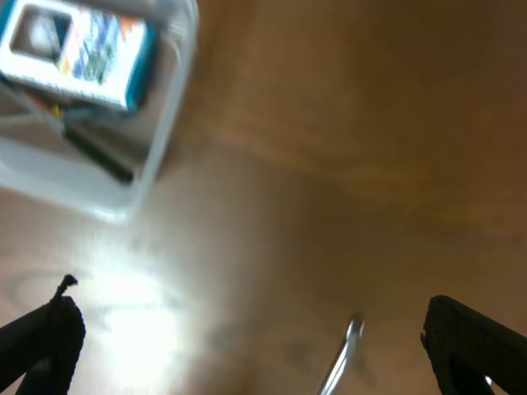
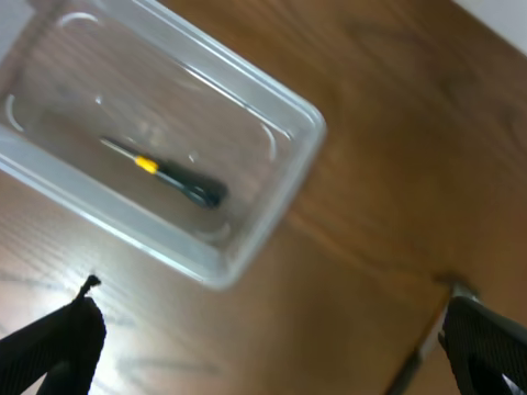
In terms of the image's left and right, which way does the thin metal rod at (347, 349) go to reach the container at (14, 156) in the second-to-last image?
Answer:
Left
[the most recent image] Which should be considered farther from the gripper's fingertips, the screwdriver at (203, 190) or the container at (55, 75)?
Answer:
The container
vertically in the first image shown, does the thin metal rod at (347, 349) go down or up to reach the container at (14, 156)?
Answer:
Up
